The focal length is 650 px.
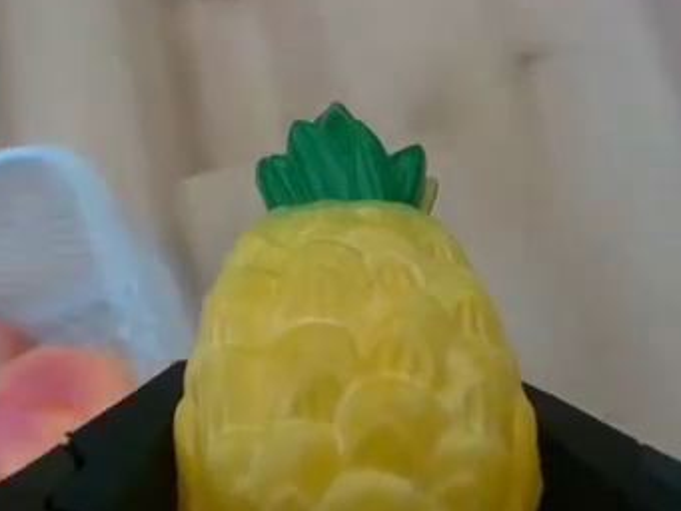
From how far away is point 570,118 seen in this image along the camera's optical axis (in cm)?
24.9

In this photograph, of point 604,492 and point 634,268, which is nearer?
point 604,492

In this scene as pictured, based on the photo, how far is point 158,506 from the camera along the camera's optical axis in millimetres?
75

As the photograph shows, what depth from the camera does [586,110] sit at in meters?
0.250

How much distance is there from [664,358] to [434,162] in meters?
0.104

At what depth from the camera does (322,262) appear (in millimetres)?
78

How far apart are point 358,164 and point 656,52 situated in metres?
0.198

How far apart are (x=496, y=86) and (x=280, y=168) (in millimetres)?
176

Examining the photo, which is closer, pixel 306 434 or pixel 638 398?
pixel 306 434

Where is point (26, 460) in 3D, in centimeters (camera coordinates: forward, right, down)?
(19.0, -9.8, 6.4)

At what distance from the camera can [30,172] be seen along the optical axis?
0.190 metres

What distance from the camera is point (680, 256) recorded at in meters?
0.236

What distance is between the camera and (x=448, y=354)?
0.073 m

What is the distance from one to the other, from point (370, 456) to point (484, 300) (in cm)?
2.6

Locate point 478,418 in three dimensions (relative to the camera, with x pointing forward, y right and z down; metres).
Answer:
(0.071, 0.015, 0.018)

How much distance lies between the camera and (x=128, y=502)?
65 mm

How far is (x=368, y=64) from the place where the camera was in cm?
26.2

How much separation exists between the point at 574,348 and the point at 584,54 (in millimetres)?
110

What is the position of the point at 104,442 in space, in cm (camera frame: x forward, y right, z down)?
(7.1, -2.7, 2.1)

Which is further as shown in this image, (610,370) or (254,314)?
(610,370)

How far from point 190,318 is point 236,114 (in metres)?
0.086
